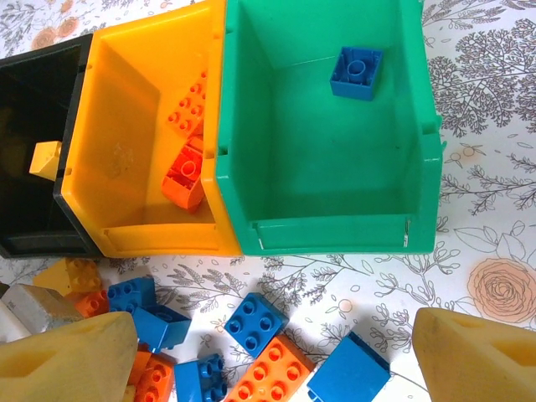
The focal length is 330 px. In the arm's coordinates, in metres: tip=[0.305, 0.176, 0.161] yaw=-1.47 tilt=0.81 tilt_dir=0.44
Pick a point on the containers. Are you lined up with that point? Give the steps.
Containers: pixel (335, 236)
Where the gripper would land if lowered straight down: (343, 313)
Gap right in the image ≈ 0.004 m
Gap up in the image ≈ 0.046 m
Image right, in the arm's axes = (cos(yaw), sin(yaw)) = (cos(-1.47), sin(-1.47)) = (0.101, -0.995)
Image up, in the arm's axes = (-sin(yaw), cos(yaw)) = (0.995, 0.101)
Move = gap right × image right + gap up × image up = 0.004 × (0.101, -0.995) + 0.046 × (0.995, 0.101) = (0.046, 0.001) m
New position = tip + move = (0.305, 0.176) + (0.046, 0.001) = (0.351, 0.177) m
Distance to move = √(0.046² + 0.001²) = 0.046 m
Lined up (within 0.02 m)? 0.046 ≥ 0.02, so no
